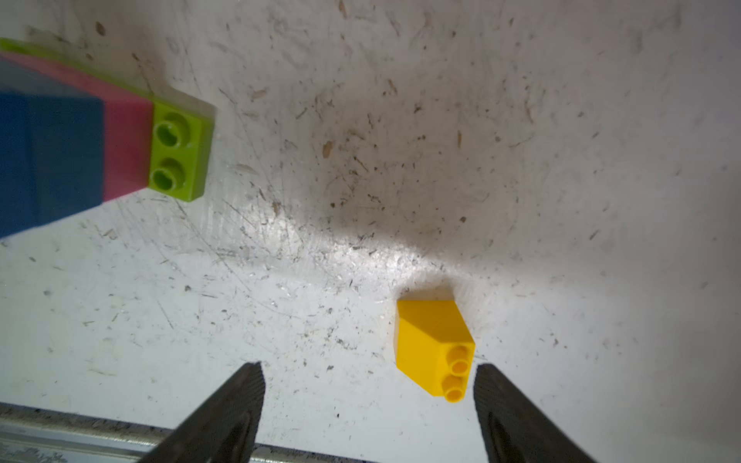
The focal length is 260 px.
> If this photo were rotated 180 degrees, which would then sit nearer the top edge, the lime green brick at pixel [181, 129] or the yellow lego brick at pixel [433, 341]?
the yellow lego brick
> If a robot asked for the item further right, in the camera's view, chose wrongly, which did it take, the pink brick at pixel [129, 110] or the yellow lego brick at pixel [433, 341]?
the pink brick
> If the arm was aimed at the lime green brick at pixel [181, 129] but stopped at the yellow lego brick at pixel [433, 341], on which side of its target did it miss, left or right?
right
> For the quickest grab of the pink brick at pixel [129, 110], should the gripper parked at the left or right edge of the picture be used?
left
